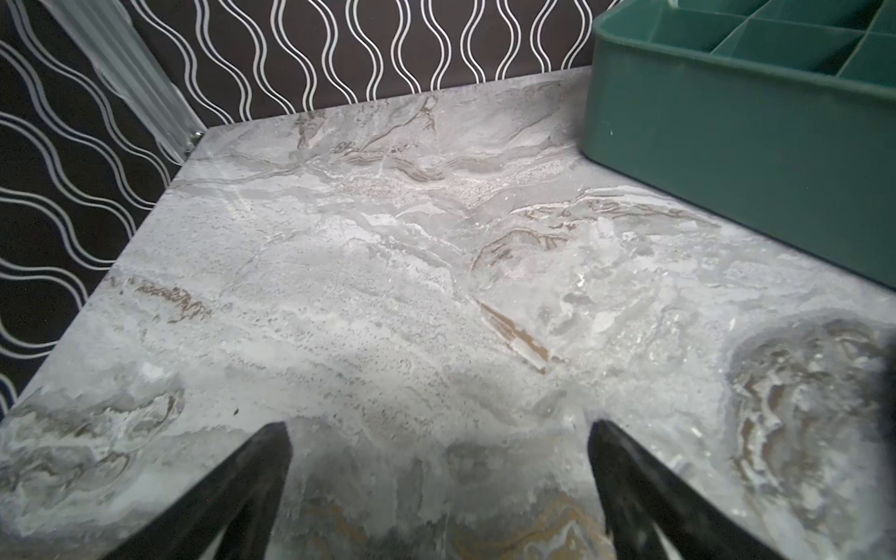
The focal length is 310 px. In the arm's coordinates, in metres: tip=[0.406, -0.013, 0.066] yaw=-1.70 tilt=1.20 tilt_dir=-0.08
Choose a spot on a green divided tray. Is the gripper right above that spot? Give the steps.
Green divided tray: at (742, 96)
Where the gripper would land: (454, 482)
Error right in the picture ≈ 0.155 m
Error up in the picture ≈ 0.136 m
Picture right, in the arm's axes = (cos(yaw), sin(yaw)) = (cos(-1.70), sin(-1.70)) = (-0.129, -0.992)
Picture up, in the arm's axes = (-sin(yaw), cos(yaw)) = (0.992, -0.129)
Move = error right · picture right + error up · picture up = 0.155 · (-0.129, -0.992) + 0.136 · (0.992, -0.129) = (0.115, -0.171) m
New position = tip + move = (0.406, -0.013) + (0.115, -0.171) = (0.521, -0.184) m
Length of the move = √(0.115² + (-0.171)²) = 0.206 m
Lined up (within 0.02 m)? 0.206 ≥ 0.02, so no
